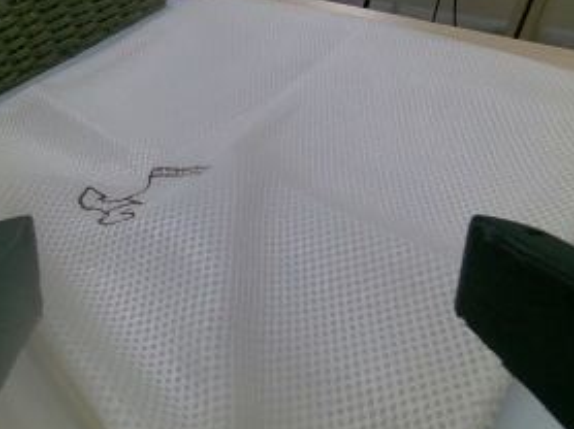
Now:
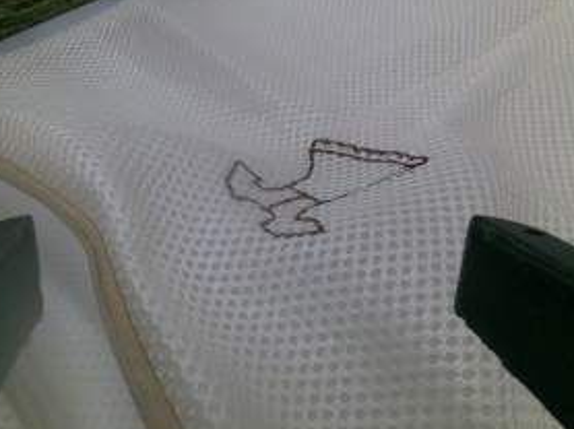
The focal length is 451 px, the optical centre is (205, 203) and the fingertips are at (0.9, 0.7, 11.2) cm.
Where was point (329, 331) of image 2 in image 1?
[135, 271]
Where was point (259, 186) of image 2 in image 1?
[103, 200]
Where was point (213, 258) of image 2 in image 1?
[67, 245]
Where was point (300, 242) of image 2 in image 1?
[118, 225]
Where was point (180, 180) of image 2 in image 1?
[46, 202]
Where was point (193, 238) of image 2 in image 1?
[55, 235]
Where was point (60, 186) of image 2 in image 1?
out of view
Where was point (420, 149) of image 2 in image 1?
[213, 163]
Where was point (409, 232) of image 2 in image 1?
[190, 212]
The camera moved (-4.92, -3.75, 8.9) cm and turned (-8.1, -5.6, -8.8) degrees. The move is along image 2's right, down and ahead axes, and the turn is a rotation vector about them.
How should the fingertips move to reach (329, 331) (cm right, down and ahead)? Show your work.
In image 1: (135, 271)
Lens distortion: small
With the camera's turn undone = (135, 271) rotated by (8.1, 5.6, 8.8) degrees = (175, 199)
Disparity in x = 175 - 329 = -154 px
Pixels from centre = 175 - 205 = -30 px
Depth = (focal length × move right - pixels from centre × move ahead) / disparity = (451 × (-4.92) - (-30) × 8.9) / (-154) = (-2218.92 - (-267)) / (-154) = -1951.92 / (-154) = 12.7 cm
Right of the camera = (x - centre x) × depth / focal length = (329 - 205) × 12.7 / 451 = 3.5 cm
Down from the camera = (y - centre y) × depth / focal length = (331 - 203) × 12.7 / 451 = 3.6 cm
Offset = (right, down, depth) - fingertips = (3.5, 3.6, 12.7) - (0.9, 0.7, 11.2) = (2.6, 2.9, 1.5) cm
Between the fingers? no
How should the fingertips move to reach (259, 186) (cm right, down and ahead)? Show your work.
In image 1: (103, 200)
Lens distortion: small
With the camera's turn undone = (103, 200) rotated by (8.1, 5.6, 8.8) degrees = (154, 124)
Disparity in x = 154 - 259 = -105 px
Pixels from centre = 154 - 205 = -51 px
Depth = (focal length × move right - pixels from centre × move ahead) / disparity = (451 × (-4.92) - (-51) × 8.9) / (-105) = (-2218.92 - (-453.9)) / (-105) = -1765.02 / (-105) = 16.8 cm
Right of the camera = (x - centre x) × depth / focal length = (259 - 205) × 16.8 / 451 = 2.0 cm
Down from the camera = (y - centre y) × depth / focal length = (186 - 203) × 16.8 / 451 = -0.6 cm
Offset = (right, down, depth) - fingertips = (2.0, -0.6, 16.8) - (0.9, 0.7, 11.2) = (1.1, -1.3, 5.6) cm
Between the fingers? no
